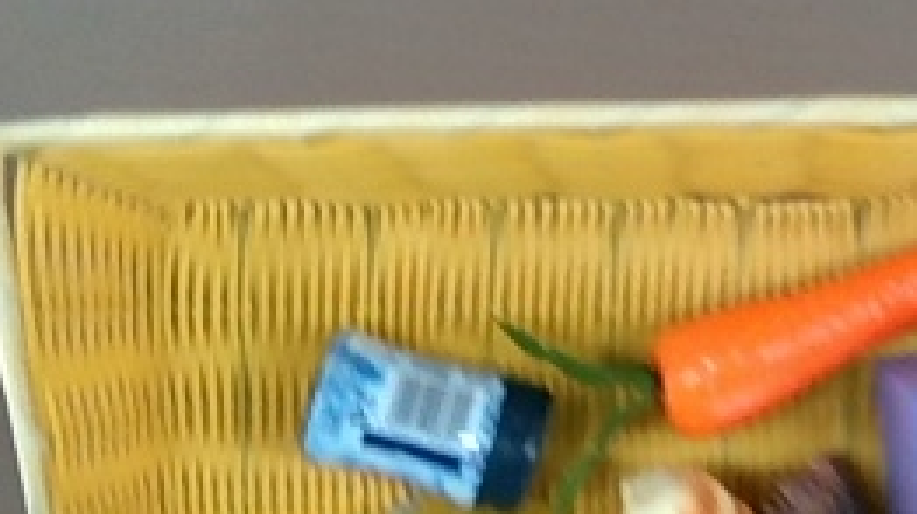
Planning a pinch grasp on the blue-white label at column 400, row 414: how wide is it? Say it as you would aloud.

Four centimetres

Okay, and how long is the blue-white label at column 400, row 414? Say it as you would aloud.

Six centimetres

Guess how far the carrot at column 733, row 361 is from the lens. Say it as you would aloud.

Forty-six centimetres

